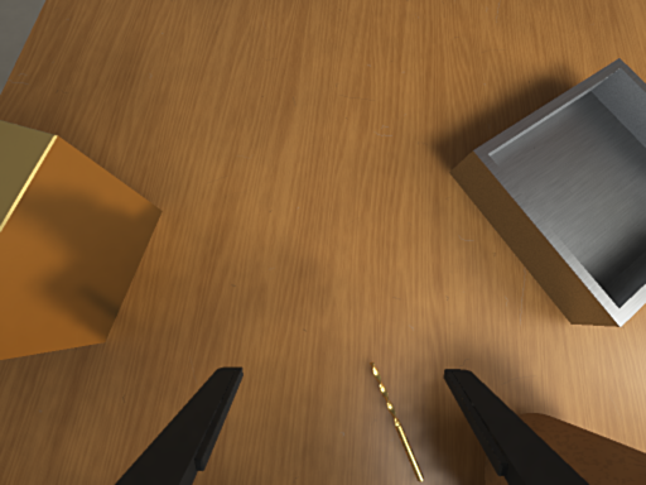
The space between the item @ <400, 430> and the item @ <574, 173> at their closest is 12.0 cm.
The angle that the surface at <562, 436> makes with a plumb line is 2°.
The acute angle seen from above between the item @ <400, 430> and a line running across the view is 67°.
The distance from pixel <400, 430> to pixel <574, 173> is 21.1 cm.
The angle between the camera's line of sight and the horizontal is 75°.
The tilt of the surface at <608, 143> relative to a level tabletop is 0°.
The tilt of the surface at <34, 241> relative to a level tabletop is 90°.
